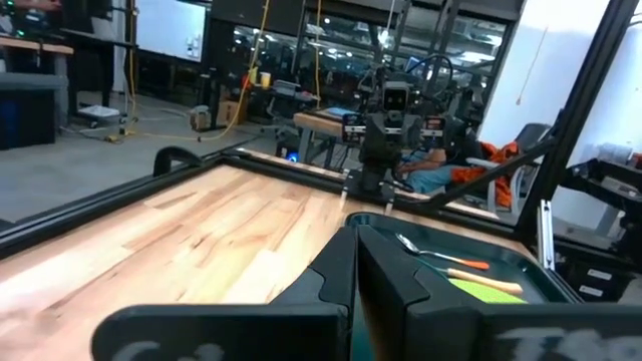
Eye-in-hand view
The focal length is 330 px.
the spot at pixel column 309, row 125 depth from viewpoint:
2144 millimeters
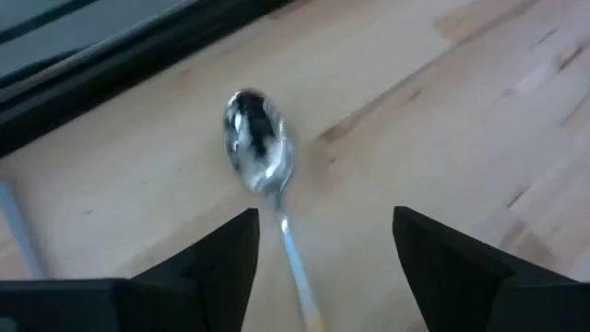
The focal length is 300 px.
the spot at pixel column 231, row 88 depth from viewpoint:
186 millimeters
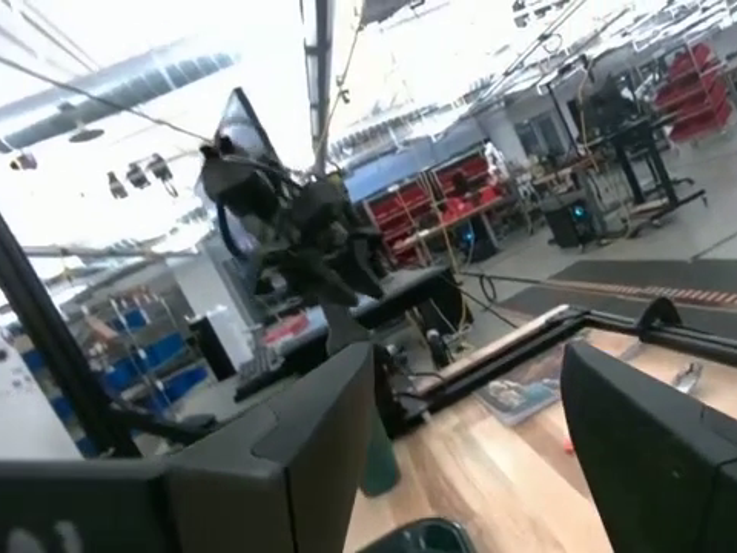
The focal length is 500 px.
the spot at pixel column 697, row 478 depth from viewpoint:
58 millimeters
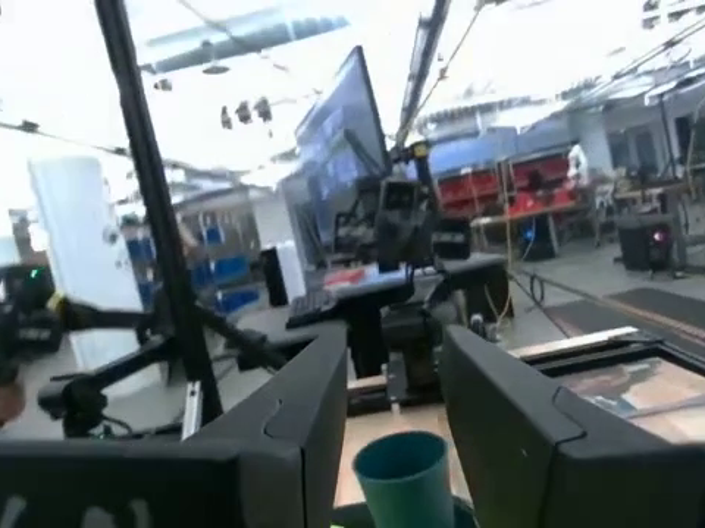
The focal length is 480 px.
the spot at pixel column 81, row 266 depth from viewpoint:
4177 millimeters
